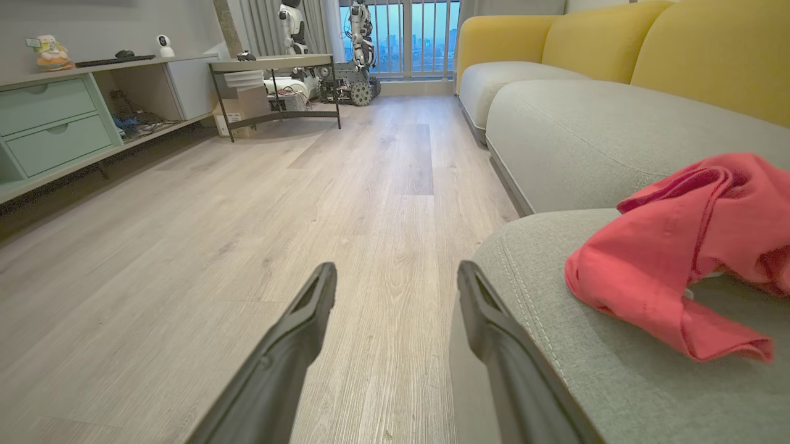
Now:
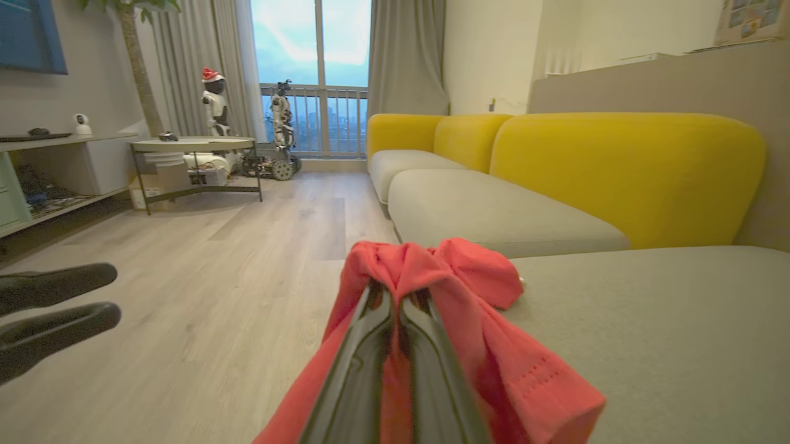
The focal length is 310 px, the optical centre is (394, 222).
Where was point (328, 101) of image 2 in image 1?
[413, 8]
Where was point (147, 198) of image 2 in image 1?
[229, 124]
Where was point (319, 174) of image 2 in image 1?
[399, 99]
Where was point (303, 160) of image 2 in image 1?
[383, 83]
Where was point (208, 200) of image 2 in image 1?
[288, 126]
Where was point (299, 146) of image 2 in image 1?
[379, 66]
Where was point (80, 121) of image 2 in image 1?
[163, 42]
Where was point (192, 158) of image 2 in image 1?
[272, 83]
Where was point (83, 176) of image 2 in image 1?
[168, 100]
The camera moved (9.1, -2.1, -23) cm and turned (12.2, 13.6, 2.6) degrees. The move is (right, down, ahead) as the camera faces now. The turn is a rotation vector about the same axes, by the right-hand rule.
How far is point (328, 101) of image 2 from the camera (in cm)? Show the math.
Match in image 1: (413, 8)
Lens distortion: small
With the camera's turn undone = (413, 8) rotated by (-12.2, -13.6, -2.6) degrees = (333, 93)
Disparity in y = 93 - 101 = -8 px, too small to triangulate
Depth ~ 379.4 cm
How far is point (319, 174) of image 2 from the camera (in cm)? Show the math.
Match in image 1: (399, 99)
Lens distortion: small
With the camera's turn undone = (399, 99) rotated by (-12.2, -13.6, -2.6) degrees = (322, 170)
Disparity in y = 170 - 174 = -4 px, too small to triangulate
Depth ~ 351.1 cm
